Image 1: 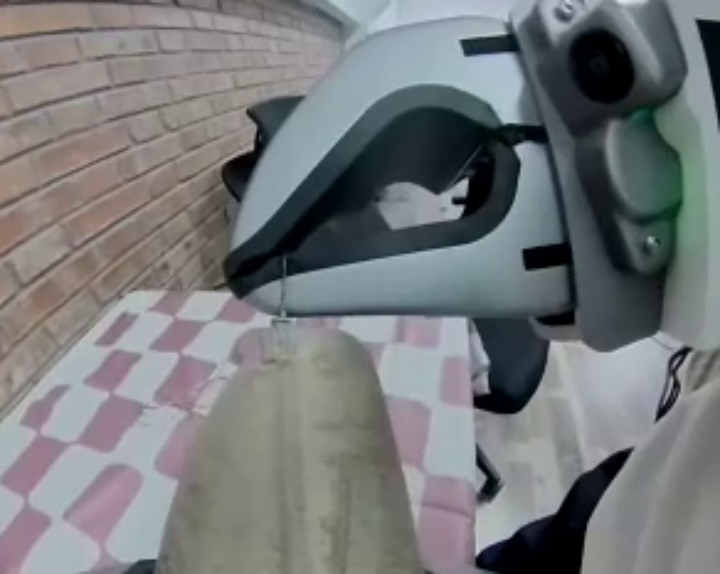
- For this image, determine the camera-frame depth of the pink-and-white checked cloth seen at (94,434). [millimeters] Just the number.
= 338
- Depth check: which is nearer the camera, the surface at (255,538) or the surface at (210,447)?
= surface at (255,538)
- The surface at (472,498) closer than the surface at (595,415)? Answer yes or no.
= Yes
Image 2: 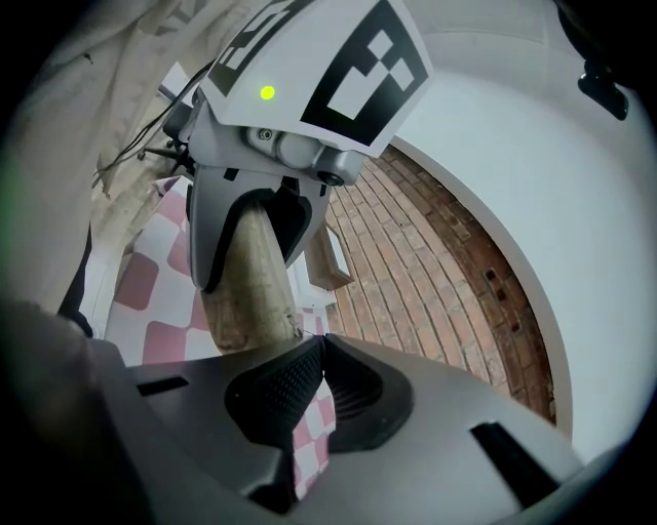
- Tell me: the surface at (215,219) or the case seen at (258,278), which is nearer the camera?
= surface at (215,219)
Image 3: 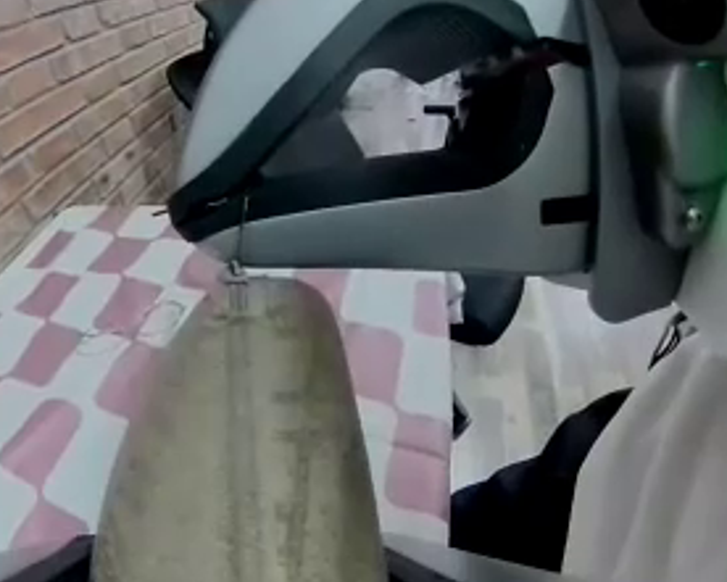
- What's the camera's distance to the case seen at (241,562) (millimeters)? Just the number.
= 67
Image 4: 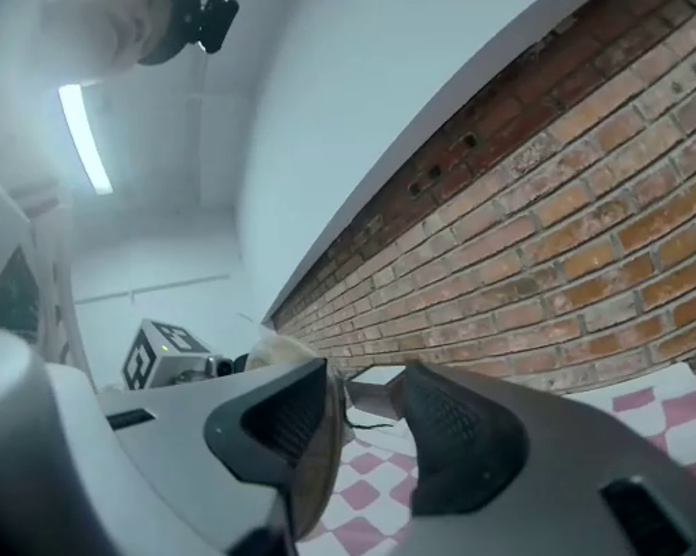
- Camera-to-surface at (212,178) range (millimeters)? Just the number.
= 2060
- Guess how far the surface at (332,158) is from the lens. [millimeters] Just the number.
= 583
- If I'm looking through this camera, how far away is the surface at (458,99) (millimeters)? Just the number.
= 299
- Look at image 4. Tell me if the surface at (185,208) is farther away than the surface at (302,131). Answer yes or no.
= Yes
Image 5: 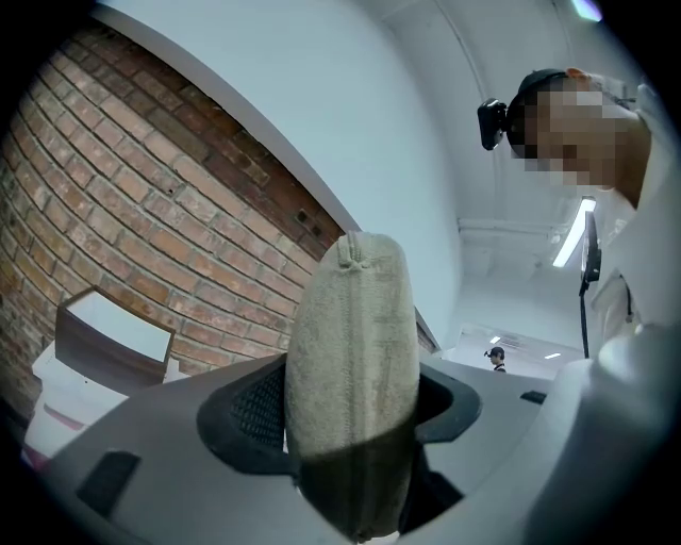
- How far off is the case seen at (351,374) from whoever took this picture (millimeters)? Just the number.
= 72
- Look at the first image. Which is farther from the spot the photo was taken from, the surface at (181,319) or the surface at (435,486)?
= surface at (181,319)
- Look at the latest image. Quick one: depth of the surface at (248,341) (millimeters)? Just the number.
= 455
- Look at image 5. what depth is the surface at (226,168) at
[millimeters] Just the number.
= 331
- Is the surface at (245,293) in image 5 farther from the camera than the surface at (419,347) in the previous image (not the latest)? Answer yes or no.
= No
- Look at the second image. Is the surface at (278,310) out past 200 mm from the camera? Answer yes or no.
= No
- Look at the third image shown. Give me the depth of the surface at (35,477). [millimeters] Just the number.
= 231
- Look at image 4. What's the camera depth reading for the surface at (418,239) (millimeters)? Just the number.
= 557
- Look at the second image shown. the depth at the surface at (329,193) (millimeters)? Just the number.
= 141
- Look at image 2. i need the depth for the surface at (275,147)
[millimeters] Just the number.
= 81
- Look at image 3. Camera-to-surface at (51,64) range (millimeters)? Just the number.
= 480
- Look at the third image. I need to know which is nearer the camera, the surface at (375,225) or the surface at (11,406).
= surface at (375,225)
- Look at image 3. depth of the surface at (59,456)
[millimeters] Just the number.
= 251
